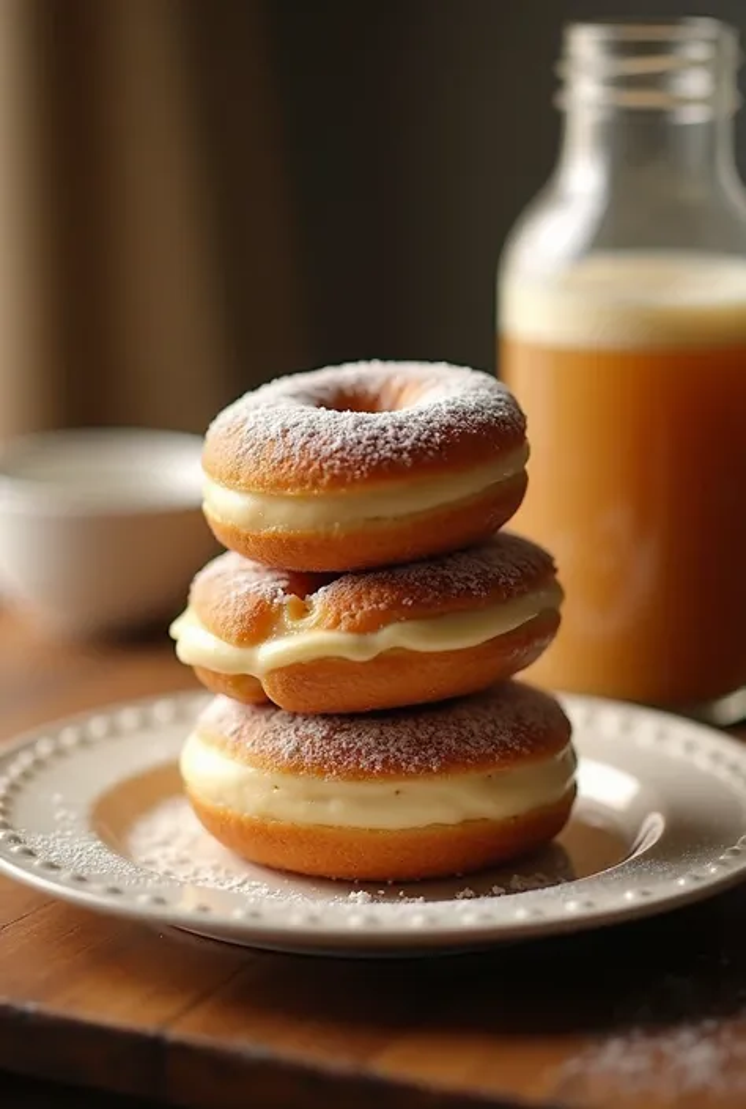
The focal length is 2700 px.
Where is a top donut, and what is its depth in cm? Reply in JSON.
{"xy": [364, 466], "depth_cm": 57.5}
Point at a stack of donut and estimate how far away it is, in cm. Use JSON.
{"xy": [375, 631], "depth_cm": 57.8}
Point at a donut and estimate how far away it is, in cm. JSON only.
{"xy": [383, 784], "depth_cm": 58.3}
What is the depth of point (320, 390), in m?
0.623
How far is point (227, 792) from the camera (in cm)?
59.9
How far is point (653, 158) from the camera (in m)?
0.755
